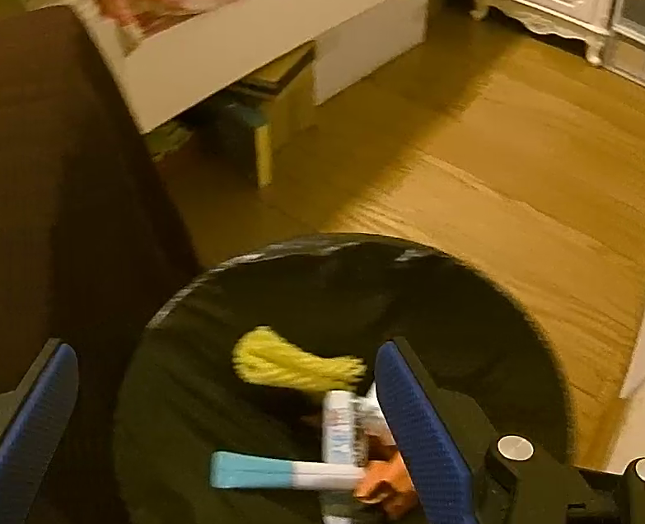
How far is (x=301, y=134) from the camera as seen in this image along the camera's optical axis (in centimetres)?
119.3

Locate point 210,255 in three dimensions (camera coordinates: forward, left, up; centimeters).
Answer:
(94.3, 21.1, 1.1)

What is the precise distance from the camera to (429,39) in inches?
62.94

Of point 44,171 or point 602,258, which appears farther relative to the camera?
point 602,258

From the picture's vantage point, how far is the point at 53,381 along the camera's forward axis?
0.294ft

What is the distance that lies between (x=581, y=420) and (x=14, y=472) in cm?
87.5

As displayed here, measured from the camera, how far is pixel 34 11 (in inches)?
13.36

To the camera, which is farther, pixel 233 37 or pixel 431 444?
pixel 233 37

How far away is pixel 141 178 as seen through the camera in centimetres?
41.8

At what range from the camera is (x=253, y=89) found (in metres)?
0.99

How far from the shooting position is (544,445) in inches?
10.84

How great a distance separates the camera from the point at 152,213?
0.44m

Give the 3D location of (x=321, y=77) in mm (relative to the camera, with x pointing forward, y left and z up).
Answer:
(1196, -7, 450)

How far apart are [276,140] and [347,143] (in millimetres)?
185

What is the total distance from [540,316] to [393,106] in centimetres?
69.3

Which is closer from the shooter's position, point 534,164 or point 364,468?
point 364,468

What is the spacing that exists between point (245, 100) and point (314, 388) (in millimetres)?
789

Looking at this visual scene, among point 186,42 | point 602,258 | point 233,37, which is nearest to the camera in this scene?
point 186,42

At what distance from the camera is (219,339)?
0.33m

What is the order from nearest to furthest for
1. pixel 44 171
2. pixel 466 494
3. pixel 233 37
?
pixel 466 494 < pixel 44 171 < pixel 233 37

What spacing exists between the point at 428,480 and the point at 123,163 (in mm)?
328

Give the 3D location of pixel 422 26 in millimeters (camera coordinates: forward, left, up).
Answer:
(1526, -353, 756)

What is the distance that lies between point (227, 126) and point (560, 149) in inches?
34.13
